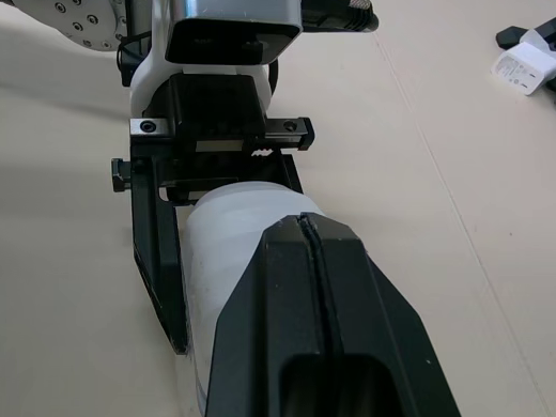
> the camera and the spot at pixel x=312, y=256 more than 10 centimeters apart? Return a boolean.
False
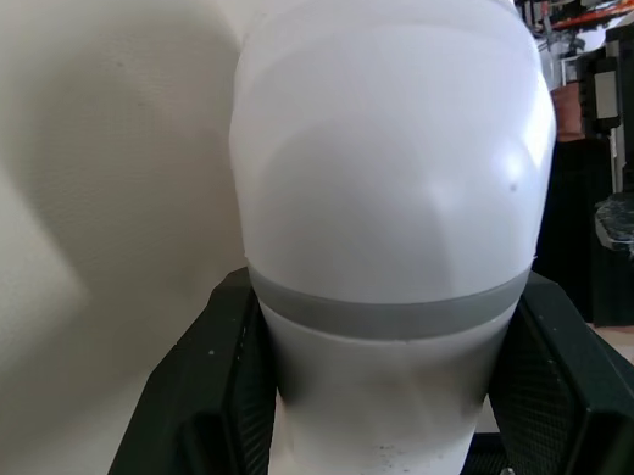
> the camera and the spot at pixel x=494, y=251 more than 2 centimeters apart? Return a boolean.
True
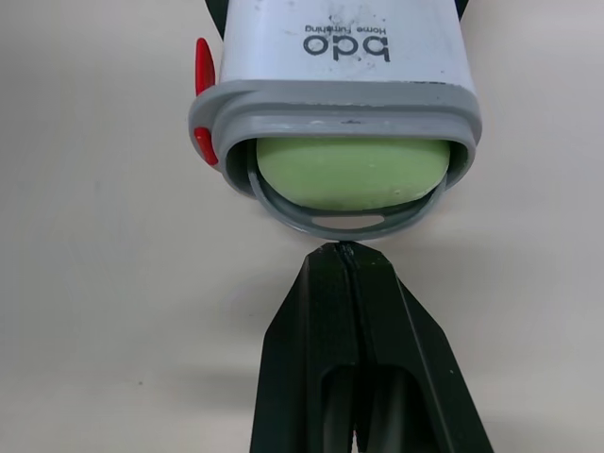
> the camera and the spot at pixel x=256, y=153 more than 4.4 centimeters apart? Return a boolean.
True
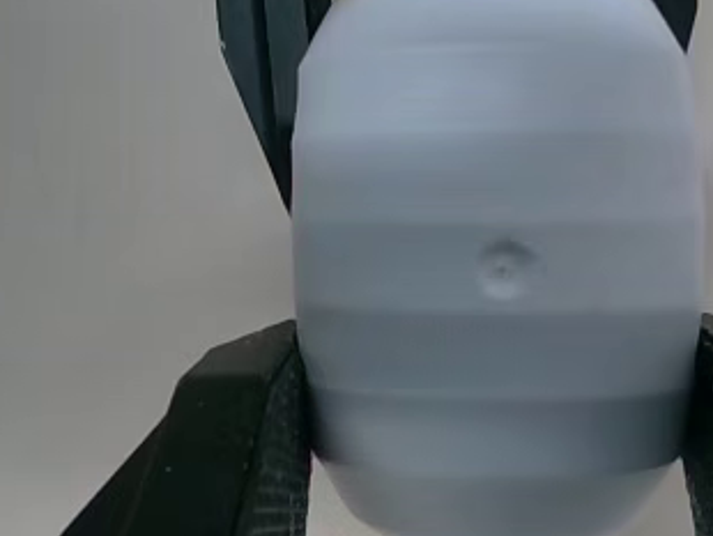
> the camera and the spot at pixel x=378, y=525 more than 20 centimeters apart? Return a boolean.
False
